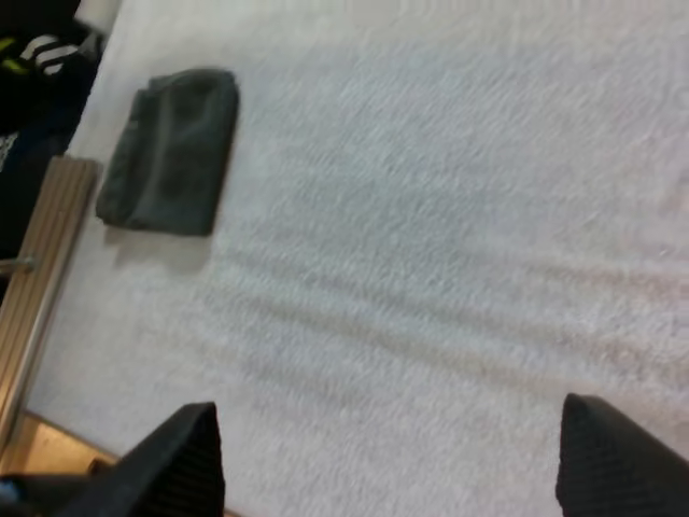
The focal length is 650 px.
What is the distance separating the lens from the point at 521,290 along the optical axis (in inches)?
16.03

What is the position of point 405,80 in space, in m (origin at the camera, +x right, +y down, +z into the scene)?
(0.040, -0.143, 0.500)

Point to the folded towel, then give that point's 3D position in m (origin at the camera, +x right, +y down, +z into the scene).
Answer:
(173, 151), at (-0.162, -0.107, 0.599)

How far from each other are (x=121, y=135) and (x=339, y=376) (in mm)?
349

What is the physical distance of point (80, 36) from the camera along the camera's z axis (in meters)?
1.562

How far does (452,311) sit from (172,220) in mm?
280

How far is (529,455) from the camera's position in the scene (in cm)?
38.1

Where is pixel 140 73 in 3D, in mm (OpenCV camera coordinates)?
(-225, -207, 701)

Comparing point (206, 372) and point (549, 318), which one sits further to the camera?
point (206, 372)

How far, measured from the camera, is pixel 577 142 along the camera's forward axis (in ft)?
1.347

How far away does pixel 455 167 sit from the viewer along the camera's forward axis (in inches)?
17.93

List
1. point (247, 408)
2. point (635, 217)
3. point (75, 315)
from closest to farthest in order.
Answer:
point (635, 217) → point (247, 408) → point (75, 315)

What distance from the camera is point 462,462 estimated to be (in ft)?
1.317

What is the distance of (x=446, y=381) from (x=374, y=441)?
6.5 centimetres

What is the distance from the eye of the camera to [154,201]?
601 millimetres

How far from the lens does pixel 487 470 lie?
0.392m

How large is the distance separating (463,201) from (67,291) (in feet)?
1.415

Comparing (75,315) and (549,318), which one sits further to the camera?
(75,315)
